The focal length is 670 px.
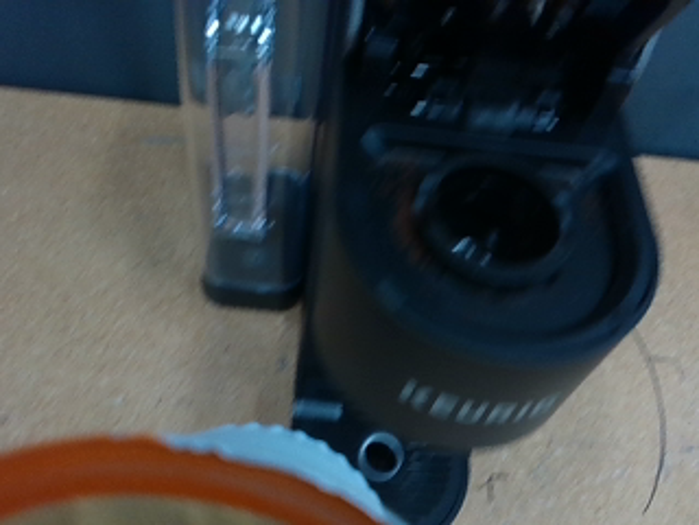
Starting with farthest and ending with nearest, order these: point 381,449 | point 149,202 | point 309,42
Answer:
point 149,202, point 381,449, point 309,42

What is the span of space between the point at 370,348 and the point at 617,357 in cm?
36.6

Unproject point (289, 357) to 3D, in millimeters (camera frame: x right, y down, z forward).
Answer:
(-53, 71, 495)

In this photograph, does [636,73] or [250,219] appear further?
[250,219]

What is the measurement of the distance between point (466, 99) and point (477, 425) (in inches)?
4.85

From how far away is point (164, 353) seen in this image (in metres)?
0.483

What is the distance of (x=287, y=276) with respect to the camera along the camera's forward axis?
19.36 inches

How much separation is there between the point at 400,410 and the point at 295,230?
231 mm

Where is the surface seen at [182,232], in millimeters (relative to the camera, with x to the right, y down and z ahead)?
(-145, -24, 546)

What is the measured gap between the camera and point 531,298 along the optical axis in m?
0.229

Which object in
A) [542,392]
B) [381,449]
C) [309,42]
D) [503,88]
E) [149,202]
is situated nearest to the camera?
[542,392]

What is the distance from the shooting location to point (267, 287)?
1.630 feet

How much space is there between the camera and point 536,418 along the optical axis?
248mm

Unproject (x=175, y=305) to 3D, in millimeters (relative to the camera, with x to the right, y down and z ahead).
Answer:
(-140, 33, 507)

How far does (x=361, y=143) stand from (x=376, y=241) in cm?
4.5

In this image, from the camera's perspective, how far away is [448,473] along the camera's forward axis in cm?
43.2

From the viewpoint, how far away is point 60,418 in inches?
17.56

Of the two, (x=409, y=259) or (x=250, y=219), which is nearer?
(x=409, y=259)

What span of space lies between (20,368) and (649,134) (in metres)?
0.605

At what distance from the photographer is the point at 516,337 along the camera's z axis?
21.3 centimetres

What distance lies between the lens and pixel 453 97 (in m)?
0.260

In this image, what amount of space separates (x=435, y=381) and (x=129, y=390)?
306 mm

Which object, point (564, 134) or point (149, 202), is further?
point (149, 202)
